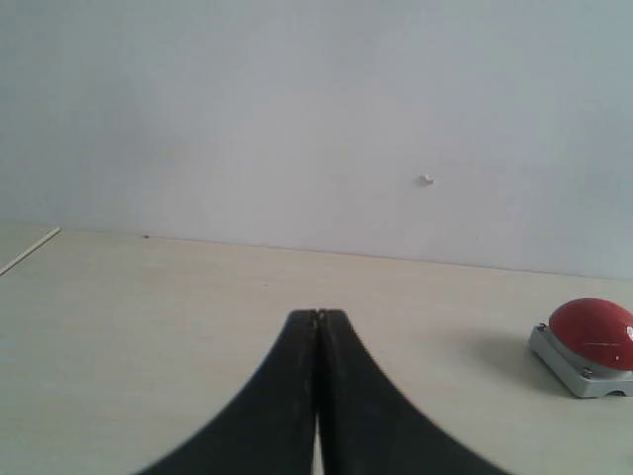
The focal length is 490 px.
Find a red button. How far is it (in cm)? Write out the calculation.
Location: (594, 327)
Edge pixels: (586, 358), (607, 301)
Apparent span = √((607 − 586)² + (358 − 301)²) = 61 px
True span ≈ 6.2 cm
Distance from the camera = focal length × true span / apparent span = 490 × 6.2 / 61 = 49.8 cm
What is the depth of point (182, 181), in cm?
65.7
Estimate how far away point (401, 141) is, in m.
0.626
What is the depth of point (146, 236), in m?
0.699
